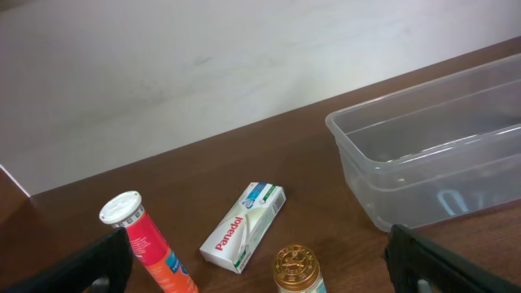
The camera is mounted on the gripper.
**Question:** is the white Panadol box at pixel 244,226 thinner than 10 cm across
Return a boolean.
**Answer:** True

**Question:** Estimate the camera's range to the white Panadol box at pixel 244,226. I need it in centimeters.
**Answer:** 30.5 cm.

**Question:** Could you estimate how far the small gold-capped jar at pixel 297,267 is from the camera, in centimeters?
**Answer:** 21.2 cm.

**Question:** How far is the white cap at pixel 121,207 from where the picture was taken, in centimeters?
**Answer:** 20.1 cm.

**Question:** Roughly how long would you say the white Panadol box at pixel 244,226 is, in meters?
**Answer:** 0.119 m.

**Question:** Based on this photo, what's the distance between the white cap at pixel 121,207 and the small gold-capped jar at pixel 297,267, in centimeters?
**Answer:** 14.5 cm.

